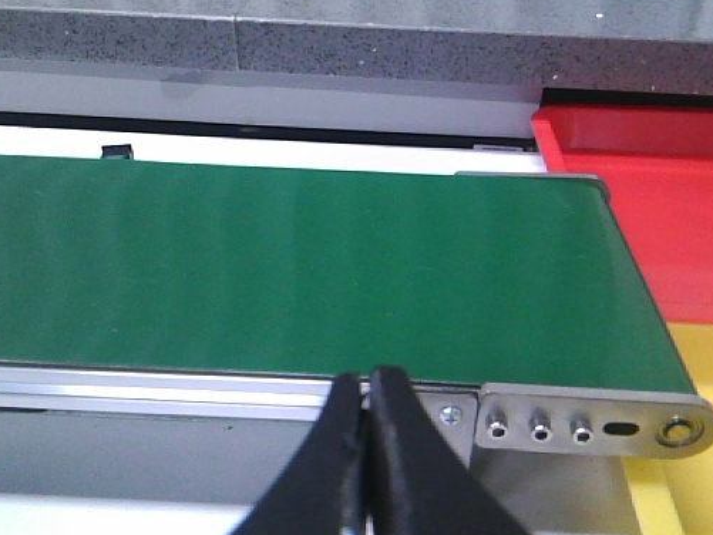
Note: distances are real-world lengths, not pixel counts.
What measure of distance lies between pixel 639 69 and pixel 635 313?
0.271m

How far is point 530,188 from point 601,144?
0.207 m

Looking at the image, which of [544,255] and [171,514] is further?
[544,255]

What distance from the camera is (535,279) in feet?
0.957

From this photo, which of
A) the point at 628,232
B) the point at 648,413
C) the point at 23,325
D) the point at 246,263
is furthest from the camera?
the point at 628,232

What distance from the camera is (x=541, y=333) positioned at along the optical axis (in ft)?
0.865

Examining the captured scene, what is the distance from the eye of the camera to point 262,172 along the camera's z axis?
35.9 cm

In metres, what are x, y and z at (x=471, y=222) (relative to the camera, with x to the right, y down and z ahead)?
(0.054, -0.021, 0.326)

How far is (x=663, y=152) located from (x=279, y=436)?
0.399m

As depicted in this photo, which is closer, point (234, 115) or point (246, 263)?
point (246, 263)

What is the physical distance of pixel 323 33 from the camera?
1.592 feet

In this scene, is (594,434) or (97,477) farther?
(97,477)

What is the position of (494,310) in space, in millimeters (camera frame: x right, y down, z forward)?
(54, 17, 274)

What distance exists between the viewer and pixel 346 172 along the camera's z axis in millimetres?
360

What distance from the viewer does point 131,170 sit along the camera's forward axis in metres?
0.360

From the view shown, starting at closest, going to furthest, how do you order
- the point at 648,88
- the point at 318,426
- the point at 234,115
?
the point at 318,426 → the point at 648,88 → the point at 234,115

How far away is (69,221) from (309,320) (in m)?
0.131

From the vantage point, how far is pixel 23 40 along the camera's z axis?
51.1 centimetres

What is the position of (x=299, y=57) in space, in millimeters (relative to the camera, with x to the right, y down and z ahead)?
(-41, -151, 497)

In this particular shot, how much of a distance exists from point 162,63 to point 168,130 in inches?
2.57

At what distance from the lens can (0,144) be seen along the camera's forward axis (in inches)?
20.88

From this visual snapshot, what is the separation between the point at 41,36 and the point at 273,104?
0.172 m

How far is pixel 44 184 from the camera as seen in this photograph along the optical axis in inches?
13.66
